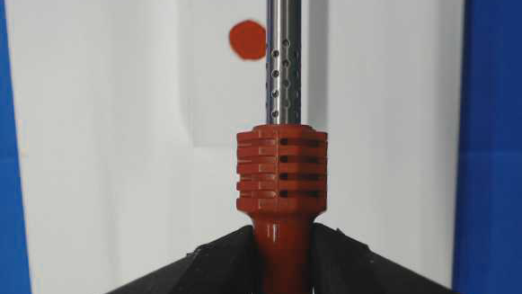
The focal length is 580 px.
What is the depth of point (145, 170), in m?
0.305
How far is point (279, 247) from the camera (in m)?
0.149
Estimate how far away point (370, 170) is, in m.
0.315
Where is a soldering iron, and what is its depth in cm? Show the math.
Position in the image: (281, 234)
Opposite edges: (236, 200), (325, 200)
Apparent span = 325 − 236 = 89 px
True span ≈ 2.3 cm
Distance from the camera = focal length × true span ÷ apparent span = 580 × 2.3 ÷ 89 = 15.0 cm
